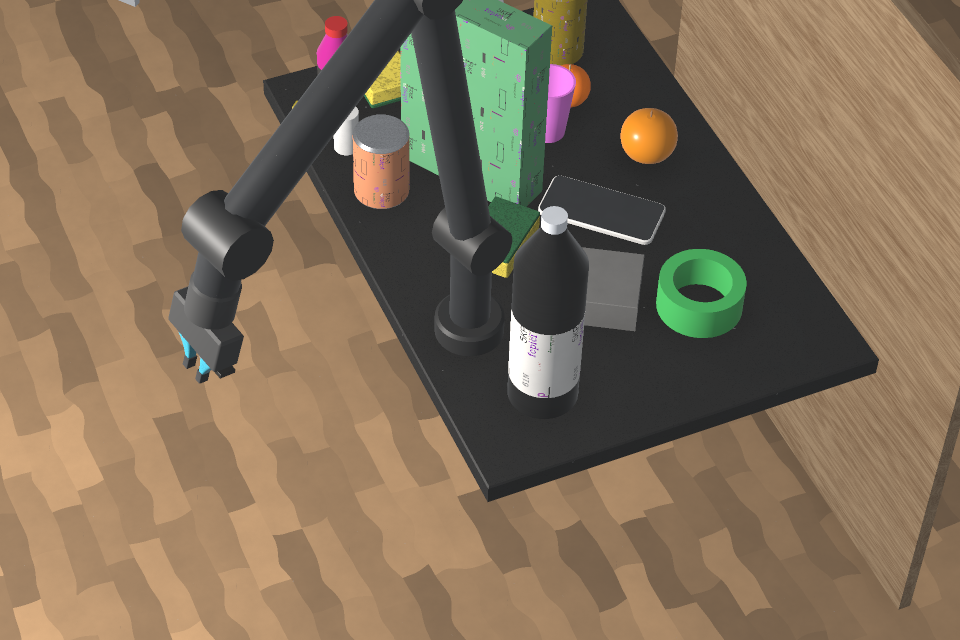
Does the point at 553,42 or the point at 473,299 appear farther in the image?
the point at 553,42

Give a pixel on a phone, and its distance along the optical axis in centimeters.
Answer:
[605,209], 307.4 centimeters

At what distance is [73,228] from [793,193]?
1.265 meters

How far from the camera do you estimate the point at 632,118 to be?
10.208 ft

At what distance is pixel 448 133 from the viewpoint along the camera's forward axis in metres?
2.607

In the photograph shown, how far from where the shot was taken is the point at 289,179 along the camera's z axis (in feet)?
7.936

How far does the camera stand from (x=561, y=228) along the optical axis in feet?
8.647

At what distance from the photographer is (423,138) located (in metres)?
3.089

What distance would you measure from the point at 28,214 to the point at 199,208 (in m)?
1.560

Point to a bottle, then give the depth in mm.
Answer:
(547, 319), 2704 mm

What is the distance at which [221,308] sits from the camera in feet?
8.124

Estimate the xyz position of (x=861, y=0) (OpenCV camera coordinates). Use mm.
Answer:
(491, -411, 2976)

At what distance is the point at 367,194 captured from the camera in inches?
120.32

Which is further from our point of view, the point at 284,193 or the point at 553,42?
the point at 553,42

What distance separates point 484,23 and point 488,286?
13.04 inches

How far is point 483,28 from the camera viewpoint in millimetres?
2881

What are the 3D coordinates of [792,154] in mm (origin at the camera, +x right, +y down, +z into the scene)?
(445, -236, 3296)

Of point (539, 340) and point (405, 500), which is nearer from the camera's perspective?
point (539, 340)

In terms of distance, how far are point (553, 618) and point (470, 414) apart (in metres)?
0.638
